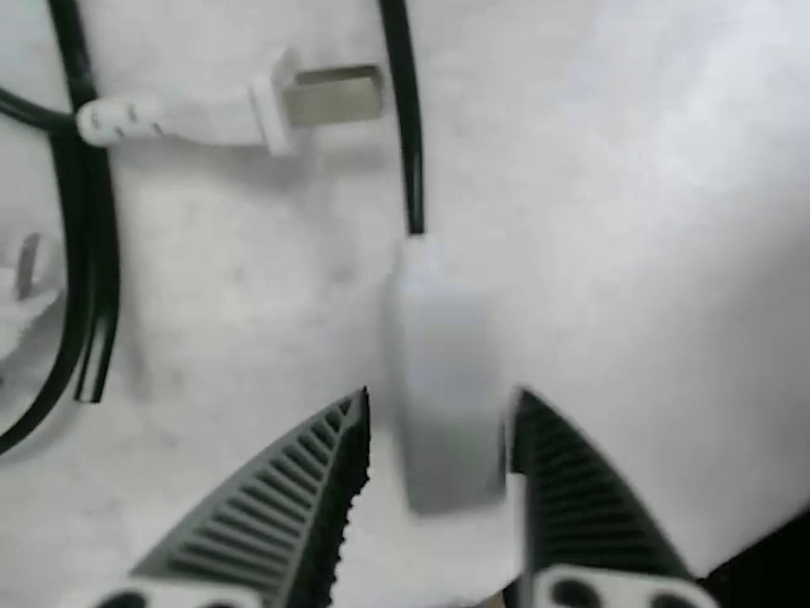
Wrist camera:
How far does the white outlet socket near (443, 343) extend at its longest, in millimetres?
roughly 65 millimetres
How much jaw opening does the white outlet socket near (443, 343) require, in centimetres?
roughly 2.8 centimetres
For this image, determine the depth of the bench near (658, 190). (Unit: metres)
roughly 0.119 metres
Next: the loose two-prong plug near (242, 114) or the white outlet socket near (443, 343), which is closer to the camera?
the loose two-prong plug
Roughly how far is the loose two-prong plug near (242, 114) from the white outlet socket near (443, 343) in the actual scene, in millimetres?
roughly 59 millimetres
